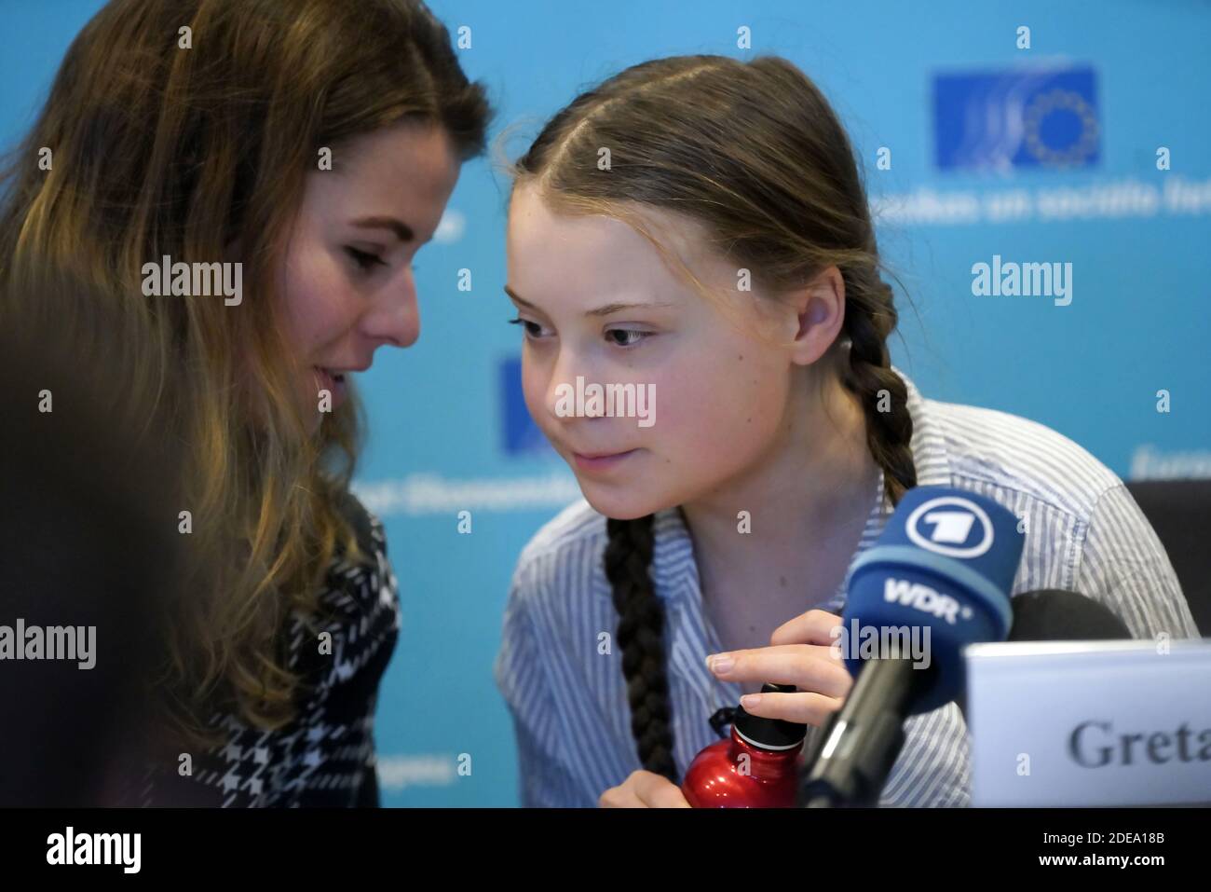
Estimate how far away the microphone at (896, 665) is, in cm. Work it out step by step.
Edge pixels: (951, 487), (874, 807)
Real span across the line of sight: about 20.9 cm
Apparent span = sqrt((951 - 874)^2 + (807 - 487)^2) = 329 px
Focal length: about 1250 px
Distance from the camera = focal length * real span / apparent span = 1250 * 20.9 / 329 = 79.4 cm
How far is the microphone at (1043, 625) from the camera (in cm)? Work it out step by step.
Edge pixels: (955, 701), (1120, 619)
Real span across the line of sight: about 13.2 cm
Apparent span = sqrt((1120 - 955)^2 + (701 - 619)^2) = 184 px
Distance from the camera = focal length * real span / apparent span = 1250 * 13.2 / 184 = 89.7 cm
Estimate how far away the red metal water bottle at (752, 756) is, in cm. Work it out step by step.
Edge pixels: (684, 775), (799, 775)
Real span across the line of sight: about 8.3 cm
Apparent span = 799 - 684 = 115 px
Distance from the camera = focal length * real span / apparent span = 1250 * 8.3 / 115 = 90.2 cm
